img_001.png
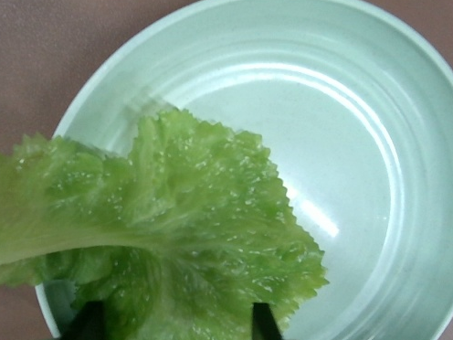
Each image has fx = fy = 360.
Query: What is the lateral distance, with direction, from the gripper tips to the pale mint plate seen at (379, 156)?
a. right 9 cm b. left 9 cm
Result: a. right 9 cm
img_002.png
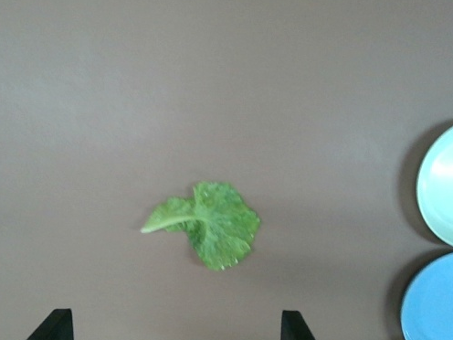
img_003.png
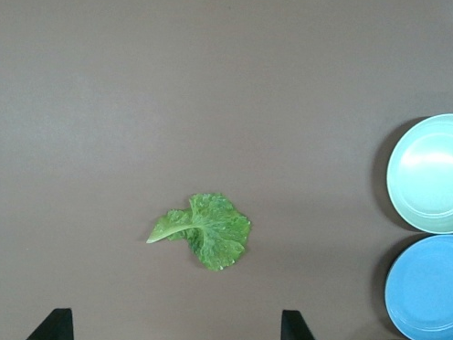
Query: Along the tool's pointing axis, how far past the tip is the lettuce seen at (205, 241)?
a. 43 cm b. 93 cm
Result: a. 43 cm
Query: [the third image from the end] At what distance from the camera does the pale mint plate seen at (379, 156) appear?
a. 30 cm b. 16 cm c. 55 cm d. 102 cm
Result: b. 16 cm
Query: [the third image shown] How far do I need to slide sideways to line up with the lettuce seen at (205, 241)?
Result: right 2 cm
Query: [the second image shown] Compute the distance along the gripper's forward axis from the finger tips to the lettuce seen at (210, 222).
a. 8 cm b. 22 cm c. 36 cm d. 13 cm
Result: c. 36 cm
